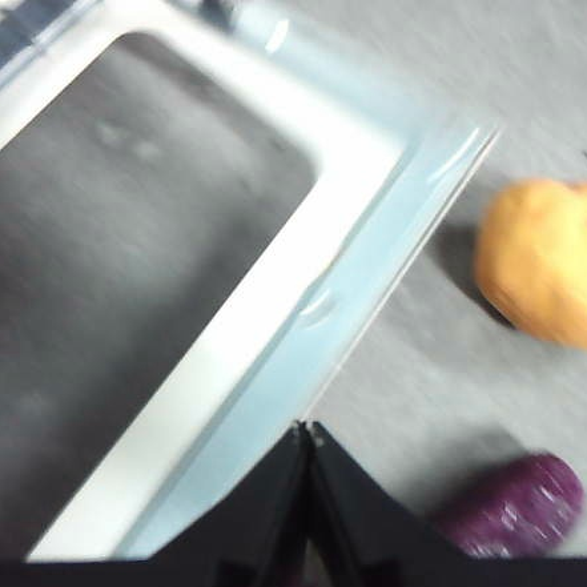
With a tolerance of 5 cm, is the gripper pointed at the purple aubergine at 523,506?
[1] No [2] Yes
[1]
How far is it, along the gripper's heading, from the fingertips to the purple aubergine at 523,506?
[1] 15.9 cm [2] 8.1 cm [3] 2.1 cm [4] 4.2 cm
[2]
